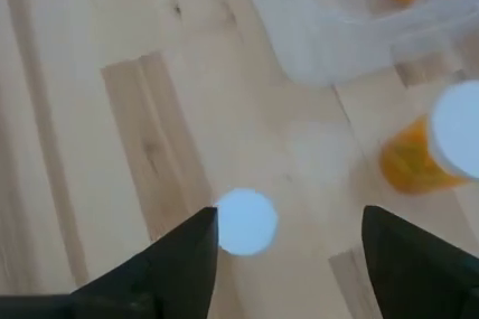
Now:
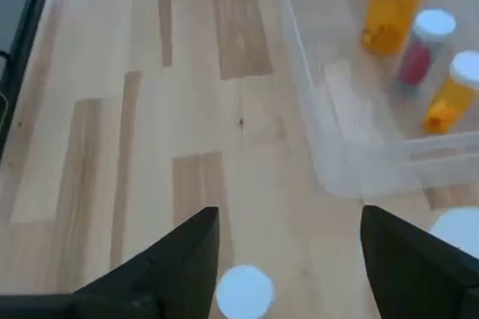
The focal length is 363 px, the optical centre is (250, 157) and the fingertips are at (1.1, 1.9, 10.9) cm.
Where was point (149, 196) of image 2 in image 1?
[83, 121]
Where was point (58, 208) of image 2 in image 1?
out of view
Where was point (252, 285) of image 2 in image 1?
[252, 211]
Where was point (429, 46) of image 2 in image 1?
out of view
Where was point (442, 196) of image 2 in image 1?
[414, 71]
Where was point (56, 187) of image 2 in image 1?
out of view
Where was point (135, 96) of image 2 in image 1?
out of view
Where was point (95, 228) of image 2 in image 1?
[23, 171]
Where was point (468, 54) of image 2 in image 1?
out of view
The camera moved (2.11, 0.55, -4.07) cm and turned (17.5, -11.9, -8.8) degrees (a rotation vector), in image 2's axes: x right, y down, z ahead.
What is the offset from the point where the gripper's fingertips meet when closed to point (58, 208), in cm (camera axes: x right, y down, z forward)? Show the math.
In image 1: out of view, so can't triangulate
Depth: about 26.3 cm
Right of the camera = (x - centre x) * depth / focal length = (58 - 250) * 26.3 / 363 = -13.9 cm
Down from the camera = (y - centre y) * depth / focal length = (208 - 157) * 26.3 / 363 = 3.7 cm
Offset = (right, down, depth) - fingertips = (-13.9, 3.7, 26.3) - (1.1, 1.9, 10.9) = (-15.0, 1.8, 15.4) cm
Would the fingertips close on that exact spot? no
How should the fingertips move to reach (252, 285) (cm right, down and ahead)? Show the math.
In image 1: (252, 211)
Lens distortion: small
Without the rotation = (252, 211) rotated by (-17.5, 11.9, 8.8) degrees = (314, 342)
Disparity in x = 314 - 252 = 62 px
Pixels from centre = 314 - 250 = 64 px
Depth = (focal length * move right - pixels from centre * move ahead) / disparity = (363 * 2.11 - 64 * (-4.07)) / 62 = (765.93 - (-260.48)) / 62 = 1026.41 / 62 = 16.6 cm
Right of the camera = (x - centre x) * depth / focal length = (252 - 250) * 16.6 / 363 = 0.1 cm
Down from the camera = (y - centre y) * depth / focal length = (285 - 157) * 16.6 / 363 = 5.9 cm
Offset = (right, down, depth) - fingertips = (0.1, 5.9, 16.6) - (1.1, 1.9, 10.9) = (-1.0, 4.0, 5.7) cm
Would the fingertips close on that exact spot? no
